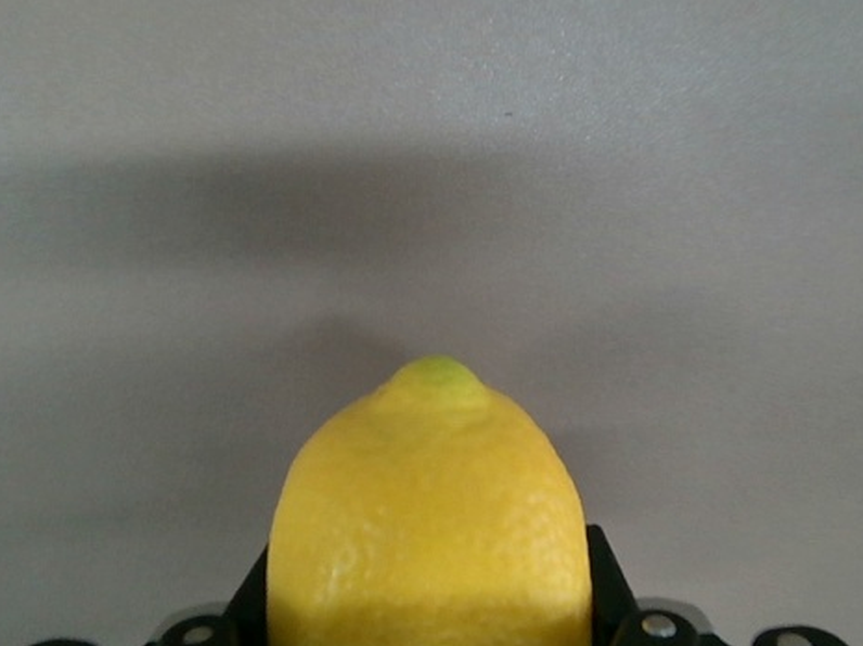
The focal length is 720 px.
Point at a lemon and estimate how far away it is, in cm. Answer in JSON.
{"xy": [431, 563], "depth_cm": 11.6}
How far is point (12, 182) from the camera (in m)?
0.177
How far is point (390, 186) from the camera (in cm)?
18.4
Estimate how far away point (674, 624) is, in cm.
11.3
